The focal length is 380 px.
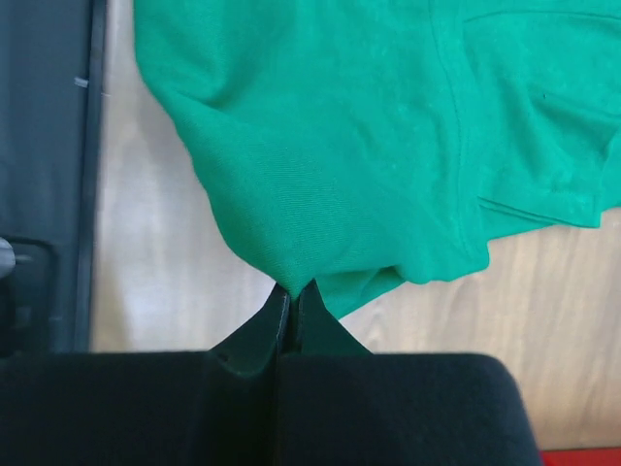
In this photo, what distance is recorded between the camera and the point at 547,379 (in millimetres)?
314

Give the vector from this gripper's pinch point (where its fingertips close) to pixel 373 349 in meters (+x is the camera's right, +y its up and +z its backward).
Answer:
(0.050, -0.065, -0.130)

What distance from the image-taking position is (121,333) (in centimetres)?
24.4

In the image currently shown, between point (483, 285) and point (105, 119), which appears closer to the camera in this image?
point (105, 119)

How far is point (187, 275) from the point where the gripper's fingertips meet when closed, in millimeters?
121

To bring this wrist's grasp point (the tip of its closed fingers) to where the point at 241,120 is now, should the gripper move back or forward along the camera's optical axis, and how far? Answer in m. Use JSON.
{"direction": "forward", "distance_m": 0.067}

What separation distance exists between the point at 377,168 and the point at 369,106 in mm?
38

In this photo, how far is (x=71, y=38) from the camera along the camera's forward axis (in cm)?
20.7

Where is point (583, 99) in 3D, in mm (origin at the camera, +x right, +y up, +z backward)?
(184, 92, -256)

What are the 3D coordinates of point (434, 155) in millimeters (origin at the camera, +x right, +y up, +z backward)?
(77, 50, -242)

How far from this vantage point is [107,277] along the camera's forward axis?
0.235 meters

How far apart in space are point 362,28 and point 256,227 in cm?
15.6

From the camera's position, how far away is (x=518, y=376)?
0.309m

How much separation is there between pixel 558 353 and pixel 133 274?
0.333 metres

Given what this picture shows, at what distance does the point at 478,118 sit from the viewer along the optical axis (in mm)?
246

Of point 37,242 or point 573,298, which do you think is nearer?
point 37,242

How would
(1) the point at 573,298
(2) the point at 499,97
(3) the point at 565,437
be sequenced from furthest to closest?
(3) the point at 565,437
(1) the point at 573,298
(2) the point at 499,97

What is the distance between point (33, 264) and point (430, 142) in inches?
9.88

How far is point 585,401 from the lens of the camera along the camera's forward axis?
1.073ft

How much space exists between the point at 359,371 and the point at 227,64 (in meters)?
0.216

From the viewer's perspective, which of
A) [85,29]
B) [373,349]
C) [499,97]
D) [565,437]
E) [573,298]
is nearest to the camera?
[85,29]

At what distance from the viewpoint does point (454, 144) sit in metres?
0.241

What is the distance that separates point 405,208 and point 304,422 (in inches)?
8.78

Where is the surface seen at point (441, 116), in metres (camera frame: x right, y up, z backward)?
(0.080, 0.074, -0.237)

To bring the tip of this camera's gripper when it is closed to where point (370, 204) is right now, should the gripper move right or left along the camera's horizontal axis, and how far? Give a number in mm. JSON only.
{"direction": "right", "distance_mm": 41}

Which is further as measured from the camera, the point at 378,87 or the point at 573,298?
the point at 573,298

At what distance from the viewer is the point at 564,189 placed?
0.869ft
